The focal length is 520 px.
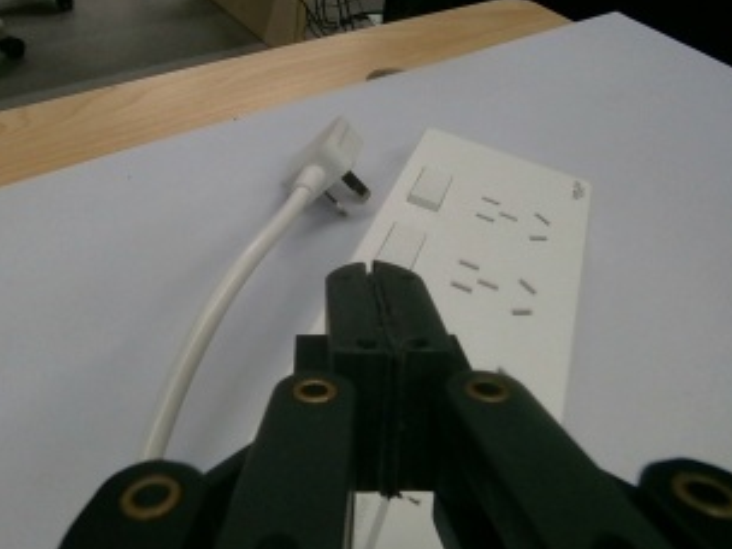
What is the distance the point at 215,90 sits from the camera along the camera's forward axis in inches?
13.49

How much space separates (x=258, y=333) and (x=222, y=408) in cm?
3.4

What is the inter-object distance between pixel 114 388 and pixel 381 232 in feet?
0.38

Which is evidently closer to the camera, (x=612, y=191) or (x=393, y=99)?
(x=612, y=191)

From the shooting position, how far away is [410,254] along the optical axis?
0.20 meters

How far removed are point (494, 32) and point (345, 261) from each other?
0.34 meters

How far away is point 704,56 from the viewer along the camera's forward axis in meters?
0.46

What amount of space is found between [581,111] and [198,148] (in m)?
0.25

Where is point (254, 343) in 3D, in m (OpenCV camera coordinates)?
(-0.043, 0.026, 0.196)

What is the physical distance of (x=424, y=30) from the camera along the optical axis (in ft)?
1.50

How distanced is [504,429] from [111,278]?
18.2 centimetres

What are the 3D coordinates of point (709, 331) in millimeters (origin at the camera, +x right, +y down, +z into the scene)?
(150, 25, 244)

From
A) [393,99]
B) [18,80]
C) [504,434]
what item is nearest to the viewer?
[504,434]

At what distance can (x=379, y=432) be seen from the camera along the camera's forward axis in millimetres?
81

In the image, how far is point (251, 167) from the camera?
0.862 ft

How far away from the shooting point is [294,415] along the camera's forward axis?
6.6 centimetres

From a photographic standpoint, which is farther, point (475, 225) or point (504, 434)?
point (475, 225)

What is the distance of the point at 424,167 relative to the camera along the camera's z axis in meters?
0.25

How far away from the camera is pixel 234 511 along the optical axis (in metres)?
0.05

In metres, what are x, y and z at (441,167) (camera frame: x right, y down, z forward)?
(0.035, -0.050, 0.248)

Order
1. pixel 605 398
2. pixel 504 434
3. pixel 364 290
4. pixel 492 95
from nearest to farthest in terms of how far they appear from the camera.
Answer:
pixel 504 434 → pixel 364 290 → pixel 605 398 → pixel 492 95

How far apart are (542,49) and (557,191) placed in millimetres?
220

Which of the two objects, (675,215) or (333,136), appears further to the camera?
(675,215)
